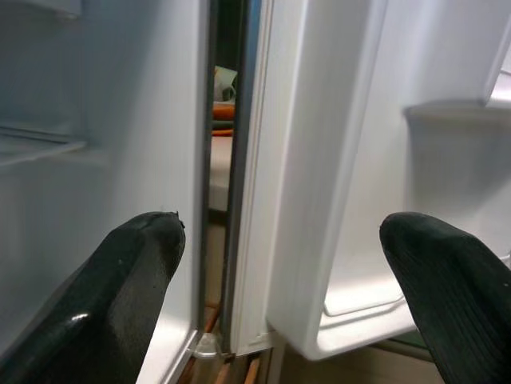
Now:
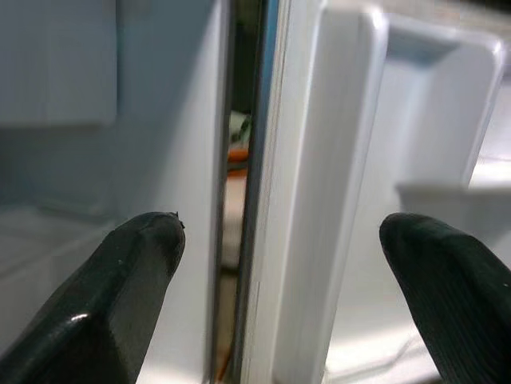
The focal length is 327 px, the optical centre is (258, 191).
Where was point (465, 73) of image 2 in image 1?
[449, 44]
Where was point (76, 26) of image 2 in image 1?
out of view
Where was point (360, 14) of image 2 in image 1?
out of view
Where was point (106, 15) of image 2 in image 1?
out of view
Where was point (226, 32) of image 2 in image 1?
out of view
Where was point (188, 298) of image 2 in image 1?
hidden
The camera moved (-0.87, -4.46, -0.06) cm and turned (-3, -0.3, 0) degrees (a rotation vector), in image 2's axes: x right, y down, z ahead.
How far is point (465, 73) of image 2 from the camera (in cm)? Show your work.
Same point in image 1: (449, 44)
Lens distortion: small
Without the rotation = (449, 44) rotated by (3, 0.3, 0) degrees = (456, 22)
Disparity in y = 22 - 73 = -51 px
Pixels from centre = 22 - 191 = -169 px
Depth = (focal length * move down - pixels from centre * move ahead) / disparity = (327 * (-4.46) - (-169) * (-0.06)) / (-51) = (-1458.42 - 10.14) / (-51) = -1468.56 / (-51) = 28.8 cm
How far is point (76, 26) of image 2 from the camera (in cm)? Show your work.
Same point in image 1: out of view, so can't triangulate
Estimated depth ~ 24.0 cm
